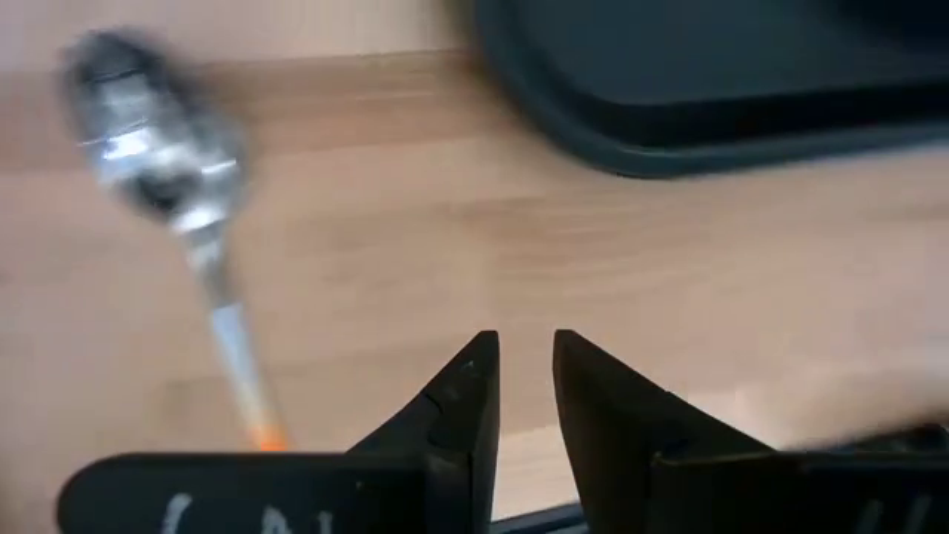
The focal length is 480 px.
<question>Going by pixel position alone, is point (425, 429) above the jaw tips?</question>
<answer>No.</answer>
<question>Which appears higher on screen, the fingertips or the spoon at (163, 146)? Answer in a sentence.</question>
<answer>The spoon at (163, 146) is higher in the picture.</answer>
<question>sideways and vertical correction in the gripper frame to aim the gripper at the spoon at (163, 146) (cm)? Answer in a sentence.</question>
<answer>To line the gripper up with the spoon at (163, 146) in its own frame, it should move 10.4 centimeters to the left and 4.2 centimeters up.</answer>
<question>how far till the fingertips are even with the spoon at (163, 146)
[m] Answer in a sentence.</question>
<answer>Along where the gripper points, the separation between its tips and the spoon at (163, 146) is 0.049 meters.</answer>
